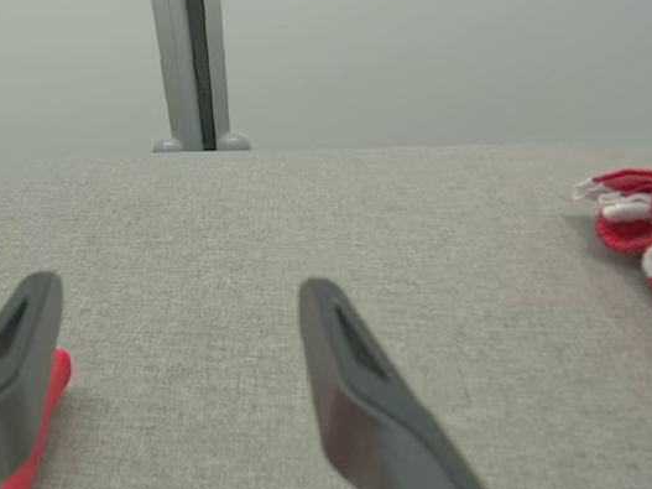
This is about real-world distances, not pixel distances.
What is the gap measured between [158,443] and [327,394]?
0.419 feet

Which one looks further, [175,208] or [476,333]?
[175,208]

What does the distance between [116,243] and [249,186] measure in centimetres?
9.4

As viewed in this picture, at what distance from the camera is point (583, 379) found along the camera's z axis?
232 mm

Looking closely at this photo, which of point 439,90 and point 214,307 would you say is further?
point 439,90

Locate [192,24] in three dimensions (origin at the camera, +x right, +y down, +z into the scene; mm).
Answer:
(-145, -244, 654)

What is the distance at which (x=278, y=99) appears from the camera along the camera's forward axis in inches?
27.48

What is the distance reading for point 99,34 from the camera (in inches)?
24.97

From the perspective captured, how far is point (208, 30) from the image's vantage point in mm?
647

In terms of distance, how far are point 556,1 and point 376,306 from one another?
19.88 inches

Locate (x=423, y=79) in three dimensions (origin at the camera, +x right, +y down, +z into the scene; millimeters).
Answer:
(100, -176, 687)

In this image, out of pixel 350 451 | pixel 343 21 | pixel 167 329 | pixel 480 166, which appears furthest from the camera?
pixel 343 21

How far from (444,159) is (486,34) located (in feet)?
1.044

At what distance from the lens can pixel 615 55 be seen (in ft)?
2.218

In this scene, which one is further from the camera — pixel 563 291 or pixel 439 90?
pixel 439 90

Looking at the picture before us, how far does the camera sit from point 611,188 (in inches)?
11.57

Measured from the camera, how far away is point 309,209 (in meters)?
0.332

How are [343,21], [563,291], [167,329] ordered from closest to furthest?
[167,329] → [563,291] → [343,21]

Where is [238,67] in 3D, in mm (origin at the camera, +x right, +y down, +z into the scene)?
(-98, -199, 674)

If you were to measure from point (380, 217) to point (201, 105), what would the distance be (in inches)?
17.33

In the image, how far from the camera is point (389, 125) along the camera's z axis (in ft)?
2.351

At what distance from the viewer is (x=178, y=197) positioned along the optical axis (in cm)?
34.2

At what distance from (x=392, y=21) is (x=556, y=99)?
19.2cm
